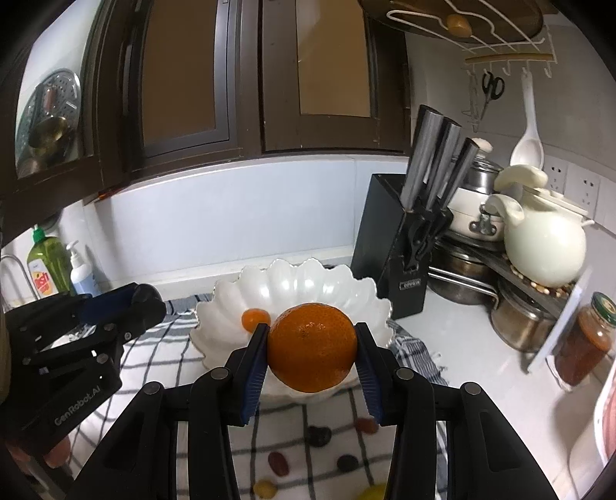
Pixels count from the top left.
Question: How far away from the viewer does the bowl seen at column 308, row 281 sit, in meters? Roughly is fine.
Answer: 0.43

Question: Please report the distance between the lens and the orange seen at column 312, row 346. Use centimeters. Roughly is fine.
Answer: 10

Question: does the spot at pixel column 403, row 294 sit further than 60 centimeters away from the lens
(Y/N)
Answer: N

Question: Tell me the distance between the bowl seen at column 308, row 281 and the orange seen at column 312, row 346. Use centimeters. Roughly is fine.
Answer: 34

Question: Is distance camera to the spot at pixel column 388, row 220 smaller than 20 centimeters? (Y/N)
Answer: N

